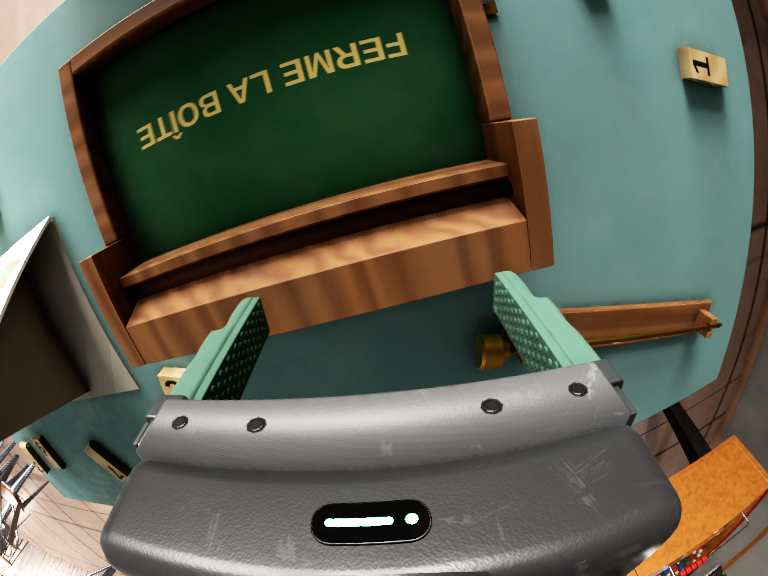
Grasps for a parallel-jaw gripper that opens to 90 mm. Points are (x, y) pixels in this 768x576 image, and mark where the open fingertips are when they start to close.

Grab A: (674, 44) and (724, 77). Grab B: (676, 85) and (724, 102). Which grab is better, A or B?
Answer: A

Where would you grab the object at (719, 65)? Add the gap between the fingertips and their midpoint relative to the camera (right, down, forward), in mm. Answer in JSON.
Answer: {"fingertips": [[697, 43], [704, 93]], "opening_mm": 51, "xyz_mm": [295, -204, 183]}

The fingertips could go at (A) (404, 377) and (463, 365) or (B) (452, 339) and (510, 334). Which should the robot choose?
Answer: B

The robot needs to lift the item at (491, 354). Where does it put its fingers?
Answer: [[457, 339], [505, 336]]

